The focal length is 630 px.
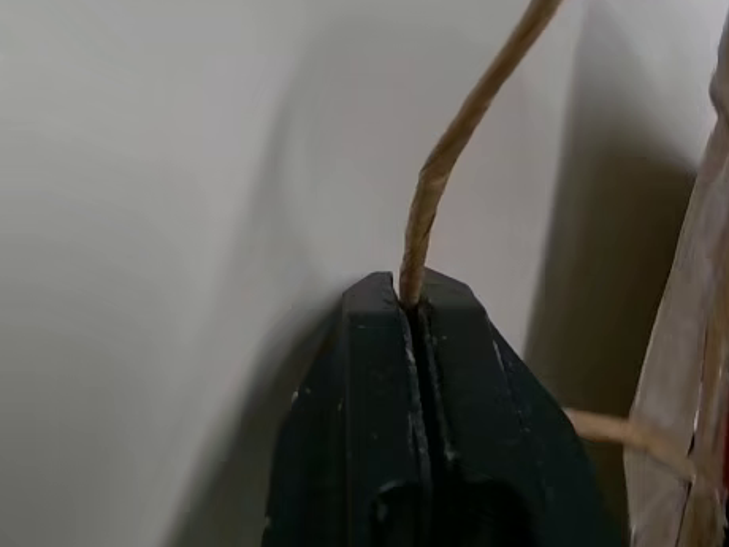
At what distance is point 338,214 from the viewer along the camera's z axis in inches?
3.99

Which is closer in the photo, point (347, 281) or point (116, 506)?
point (116, 506)

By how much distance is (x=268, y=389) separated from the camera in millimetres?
89

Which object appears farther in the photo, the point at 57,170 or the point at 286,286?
the point at 286,286

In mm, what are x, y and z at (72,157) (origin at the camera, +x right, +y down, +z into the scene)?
(-35, -14, 73)

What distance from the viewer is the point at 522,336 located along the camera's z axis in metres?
0.131

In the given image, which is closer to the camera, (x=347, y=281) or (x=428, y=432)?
(x=428, y=432)

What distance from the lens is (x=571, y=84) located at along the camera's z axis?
0.161 m

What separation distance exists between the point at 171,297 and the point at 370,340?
0.087ft

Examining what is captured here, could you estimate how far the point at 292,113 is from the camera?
3.82 inches

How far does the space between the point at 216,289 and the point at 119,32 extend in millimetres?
36

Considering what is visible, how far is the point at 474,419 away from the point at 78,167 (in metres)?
0.054

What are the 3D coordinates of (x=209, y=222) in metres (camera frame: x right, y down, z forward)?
(-0.021, -0.007, 0.085)

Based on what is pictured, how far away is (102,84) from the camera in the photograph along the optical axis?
7.6 cm

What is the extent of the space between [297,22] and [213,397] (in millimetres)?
60

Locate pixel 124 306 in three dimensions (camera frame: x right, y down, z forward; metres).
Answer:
(-0.029, 0.004, 0.075)

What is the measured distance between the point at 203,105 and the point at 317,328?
37 mm

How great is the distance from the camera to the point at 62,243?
2.80 inches

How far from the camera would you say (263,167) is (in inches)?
3.63

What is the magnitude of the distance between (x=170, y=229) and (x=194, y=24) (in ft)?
0.099

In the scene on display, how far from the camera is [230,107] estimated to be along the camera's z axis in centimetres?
8.9
